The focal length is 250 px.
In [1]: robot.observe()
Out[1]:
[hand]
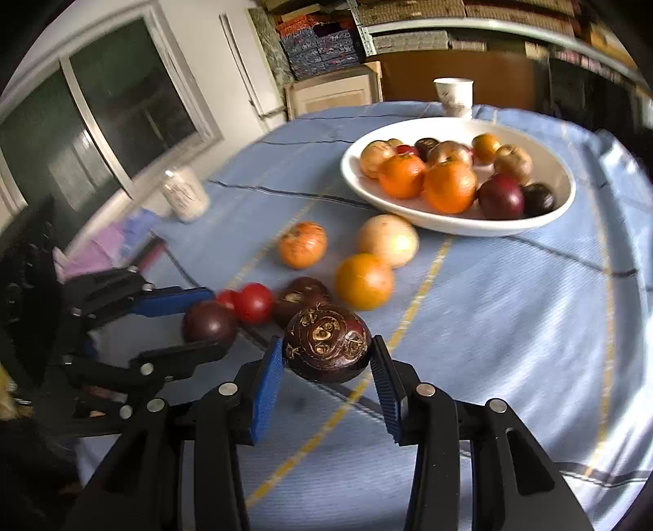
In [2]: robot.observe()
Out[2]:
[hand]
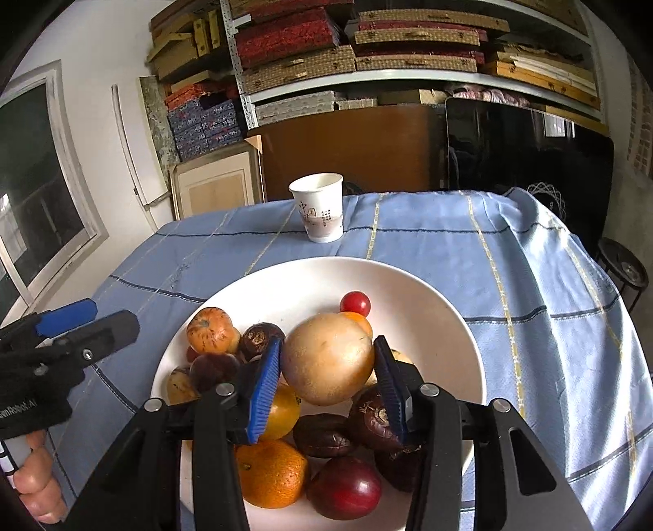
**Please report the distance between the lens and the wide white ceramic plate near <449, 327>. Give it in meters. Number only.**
0.176

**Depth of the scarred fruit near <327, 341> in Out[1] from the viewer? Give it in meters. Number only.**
0.111

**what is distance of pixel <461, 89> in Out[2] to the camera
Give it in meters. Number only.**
0.782

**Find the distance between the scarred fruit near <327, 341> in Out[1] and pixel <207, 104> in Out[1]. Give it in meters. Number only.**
1.545

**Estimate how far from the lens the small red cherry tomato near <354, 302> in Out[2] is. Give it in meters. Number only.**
0.216

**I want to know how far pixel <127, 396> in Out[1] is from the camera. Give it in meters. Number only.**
0.090

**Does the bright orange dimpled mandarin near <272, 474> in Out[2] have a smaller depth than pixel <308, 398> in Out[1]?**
Yes

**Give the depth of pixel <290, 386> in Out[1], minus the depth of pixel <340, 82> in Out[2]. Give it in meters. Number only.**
-0.707

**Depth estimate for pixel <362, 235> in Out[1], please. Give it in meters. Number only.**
0.184

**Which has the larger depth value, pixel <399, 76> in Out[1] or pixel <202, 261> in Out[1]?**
pixel <399, 76> in Out[1]

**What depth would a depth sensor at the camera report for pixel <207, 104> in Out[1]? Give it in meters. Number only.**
1.054

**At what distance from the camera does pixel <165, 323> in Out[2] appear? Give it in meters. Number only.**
0.276

